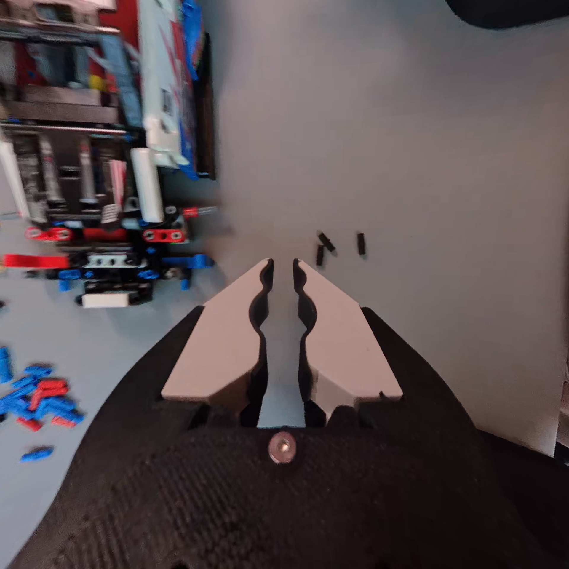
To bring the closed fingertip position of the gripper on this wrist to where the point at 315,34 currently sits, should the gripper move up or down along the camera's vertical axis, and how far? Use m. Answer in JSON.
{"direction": "up", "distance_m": 0.170}

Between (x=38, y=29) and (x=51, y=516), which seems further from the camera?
(x=38, y=29)

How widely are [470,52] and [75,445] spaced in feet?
1.387

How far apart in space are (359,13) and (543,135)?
0.579 ft

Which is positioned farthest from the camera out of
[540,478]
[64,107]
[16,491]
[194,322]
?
[540,478]

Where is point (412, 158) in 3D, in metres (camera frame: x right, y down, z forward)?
(0.101, -0.099, 0.188)

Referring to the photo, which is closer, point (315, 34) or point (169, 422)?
point (169, 422)

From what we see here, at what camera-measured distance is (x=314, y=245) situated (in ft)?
0.604

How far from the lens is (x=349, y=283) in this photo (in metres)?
0.188

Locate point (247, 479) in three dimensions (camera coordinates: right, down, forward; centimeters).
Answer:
(-0.7, 3.7, 4.5)

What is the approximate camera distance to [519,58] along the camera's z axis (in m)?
0.191

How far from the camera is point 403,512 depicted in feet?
0.137

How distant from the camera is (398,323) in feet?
0.631

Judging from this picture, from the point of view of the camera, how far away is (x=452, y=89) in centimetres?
18.8

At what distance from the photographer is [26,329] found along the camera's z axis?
0.550 ft

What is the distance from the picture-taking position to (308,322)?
0.101 meters

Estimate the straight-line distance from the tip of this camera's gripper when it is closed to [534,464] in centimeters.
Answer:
26.1

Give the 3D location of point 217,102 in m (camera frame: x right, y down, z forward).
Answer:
(-0.049, -0.131, 0.173)

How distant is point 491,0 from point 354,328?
0.894 feet

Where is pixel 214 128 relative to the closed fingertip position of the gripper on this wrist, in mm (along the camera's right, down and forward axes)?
(-51, -99, 20)

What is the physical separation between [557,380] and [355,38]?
0.324 m

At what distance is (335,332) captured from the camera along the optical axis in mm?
84

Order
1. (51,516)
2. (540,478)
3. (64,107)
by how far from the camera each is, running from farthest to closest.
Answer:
(540,478)
(64,107)
(51,516)

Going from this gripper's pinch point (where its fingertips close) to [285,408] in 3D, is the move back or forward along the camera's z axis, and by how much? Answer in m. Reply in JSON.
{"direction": "forward", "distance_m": 0.034}

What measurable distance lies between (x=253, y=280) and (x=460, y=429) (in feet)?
0.287

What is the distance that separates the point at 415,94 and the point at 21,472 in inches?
15.92

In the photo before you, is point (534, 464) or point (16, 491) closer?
point (16, 491)
